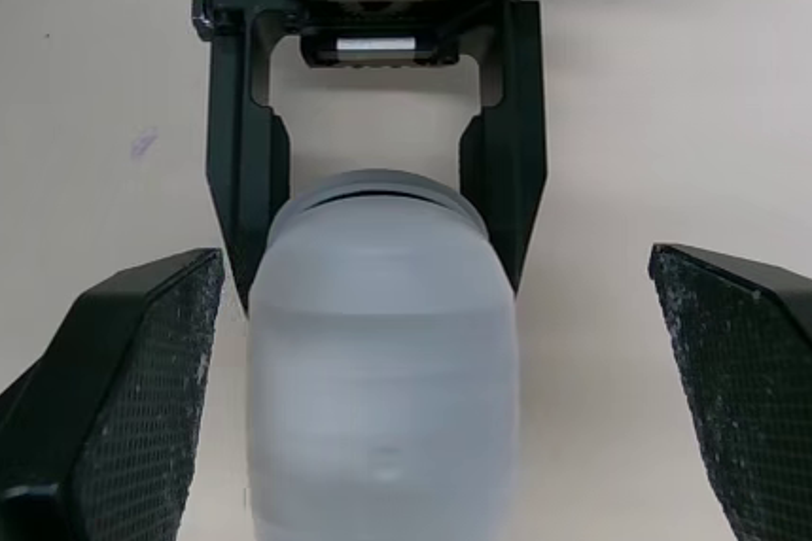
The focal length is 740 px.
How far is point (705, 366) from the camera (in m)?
0.090
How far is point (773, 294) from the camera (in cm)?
7.6
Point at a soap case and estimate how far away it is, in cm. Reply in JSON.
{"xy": [383, 424], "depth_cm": 11.0}
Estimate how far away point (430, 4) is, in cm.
16.1
